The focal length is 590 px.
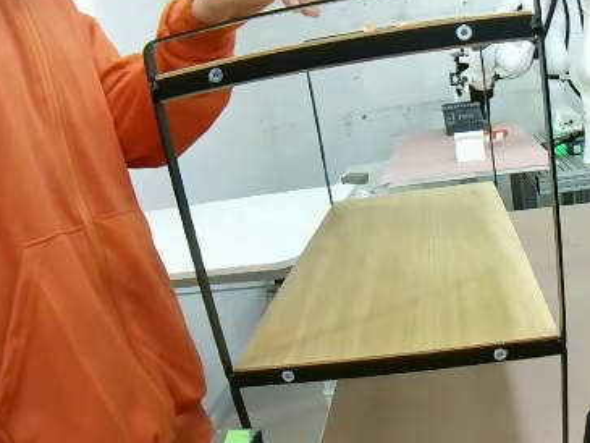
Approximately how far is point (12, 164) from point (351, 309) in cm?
32.6

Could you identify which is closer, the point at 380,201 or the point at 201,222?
the point at 380,201

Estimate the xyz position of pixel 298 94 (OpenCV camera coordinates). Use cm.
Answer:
(0.9, -78.9, 359.8)

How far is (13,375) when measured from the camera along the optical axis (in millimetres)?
466

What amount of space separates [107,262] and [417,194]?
35.4 cm

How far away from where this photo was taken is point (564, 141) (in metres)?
2.154

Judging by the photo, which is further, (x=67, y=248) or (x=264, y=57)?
(x=67, y=248)

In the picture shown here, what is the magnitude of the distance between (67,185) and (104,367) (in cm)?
18.0

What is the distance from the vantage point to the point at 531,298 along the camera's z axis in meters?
0.354

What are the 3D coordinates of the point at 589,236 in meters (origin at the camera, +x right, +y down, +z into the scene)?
(0.469, 0.021, 0.857)

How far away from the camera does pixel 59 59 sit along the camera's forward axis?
58.7 cm

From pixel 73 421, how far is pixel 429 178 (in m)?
1.601

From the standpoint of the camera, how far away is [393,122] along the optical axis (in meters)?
3.518

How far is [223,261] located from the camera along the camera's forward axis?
44.94 inches

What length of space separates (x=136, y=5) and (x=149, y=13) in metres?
0.109

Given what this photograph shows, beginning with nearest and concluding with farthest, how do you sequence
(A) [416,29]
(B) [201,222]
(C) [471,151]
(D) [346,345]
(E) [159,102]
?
(A) [416,29] → (E) [159,102] → (D) [346,345] → (B) [201,222] → (C) [471,151]

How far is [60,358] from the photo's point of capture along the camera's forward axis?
0.496m

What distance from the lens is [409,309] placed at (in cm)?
38.0

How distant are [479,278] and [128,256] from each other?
0.382 m

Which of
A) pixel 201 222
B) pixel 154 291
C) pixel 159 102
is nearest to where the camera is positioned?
pixel 159 102

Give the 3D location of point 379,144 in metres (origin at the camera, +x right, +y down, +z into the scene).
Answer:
(0.511, -0.477, 3.572)

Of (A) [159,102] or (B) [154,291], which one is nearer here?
(A) [159,102]

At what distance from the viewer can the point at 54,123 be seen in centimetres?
55.7
